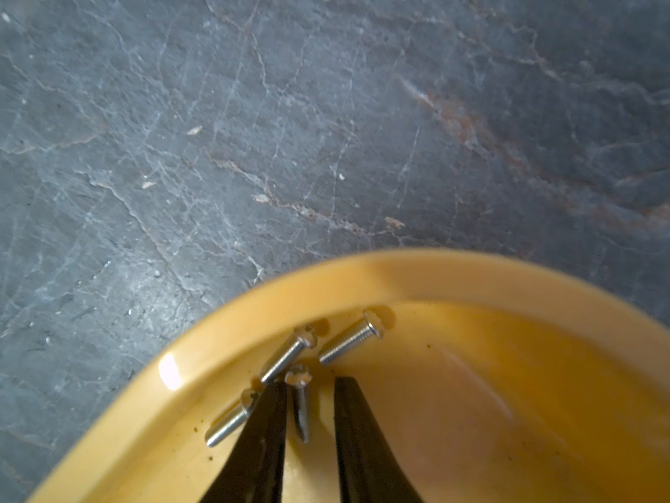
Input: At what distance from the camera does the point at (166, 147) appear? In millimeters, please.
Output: The depth of the point at (166, 147) is 95mm.
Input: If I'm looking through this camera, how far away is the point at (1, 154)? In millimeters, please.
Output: The point at (1, 154) has a depth from the camera of 91mm.
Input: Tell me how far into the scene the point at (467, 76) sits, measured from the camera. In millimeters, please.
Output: The camera is separated from the point at (467, 76) by 99mm.
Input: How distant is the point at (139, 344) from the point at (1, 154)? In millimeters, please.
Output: Measured point to point, the point at (1, 154) and the point at (139, 344) are 82mm apart.
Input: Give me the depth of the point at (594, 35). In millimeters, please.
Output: The camera sees the point at (594, 35) at a depth of 101mm.
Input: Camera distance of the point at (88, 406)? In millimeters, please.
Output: In this image, the depth of the point at (88, 406) is roughly 97mm.
